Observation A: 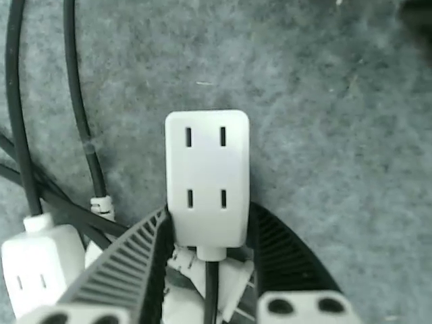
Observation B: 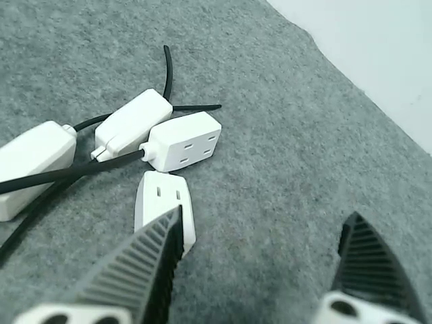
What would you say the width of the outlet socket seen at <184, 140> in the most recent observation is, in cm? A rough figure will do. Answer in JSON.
{"value_cm": 3}
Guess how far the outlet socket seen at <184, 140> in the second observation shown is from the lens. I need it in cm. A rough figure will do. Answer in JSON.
{"value_cm": 18}
